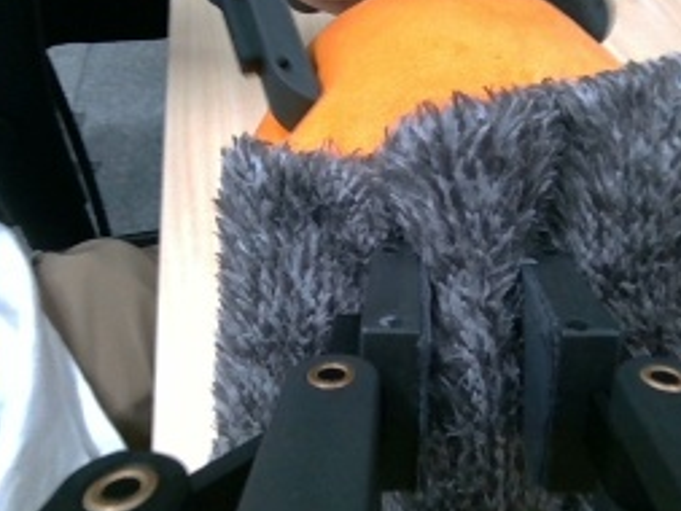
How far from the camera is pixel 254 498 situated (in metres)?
0.052

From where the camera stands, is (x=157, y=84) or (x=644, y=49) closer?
(x=644, y=49)

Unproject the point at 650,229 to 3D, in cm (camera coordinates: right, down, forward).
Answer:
(4.7, -0.4, 8.4)

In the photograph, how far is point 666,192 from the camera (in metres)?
0.081

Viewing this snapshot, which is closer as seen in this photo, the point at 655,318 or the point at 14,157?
the point at 655,318

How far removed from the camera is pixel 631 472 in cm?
6.0

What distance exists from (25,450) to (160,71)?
1.439m

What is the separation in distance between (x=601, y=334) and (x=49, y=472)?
0.855 ft

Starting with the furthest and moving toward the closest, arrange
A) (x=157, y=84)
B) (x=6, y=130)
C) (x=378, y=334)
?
(x=157, y=84) → (x=6, y=130) → (x=378, y=334)

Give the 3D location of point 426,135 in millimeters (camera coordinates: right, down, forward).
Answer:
(12, -17, 82)

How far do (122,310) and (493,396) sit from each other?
27.7 centimetres

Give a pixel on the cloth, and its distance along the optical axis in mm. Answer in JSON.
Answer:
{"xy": [668, 186], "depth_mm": 81}

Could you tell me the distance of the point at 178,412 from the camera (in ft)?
0.640

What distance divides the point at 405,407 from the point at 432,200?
3.0 cm

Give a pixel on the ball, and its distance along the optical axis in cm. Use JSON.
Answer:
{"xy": [442, 44], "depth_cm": 14.0}

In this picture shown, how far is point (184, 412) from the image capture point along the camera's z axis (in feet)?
0.638

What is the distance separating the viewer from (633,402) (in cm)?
6.1

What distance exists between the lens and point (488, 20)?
0.466 feet

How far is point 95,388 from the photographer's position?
30.3 centimetres
